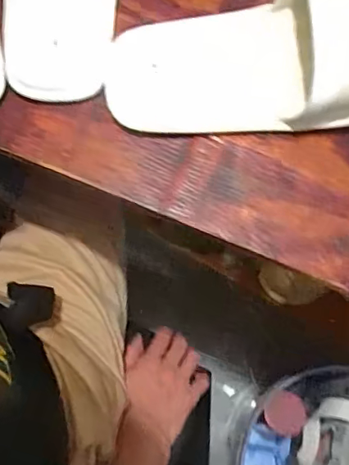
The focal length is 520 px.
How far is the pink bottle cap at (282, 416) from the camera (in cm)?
70.2
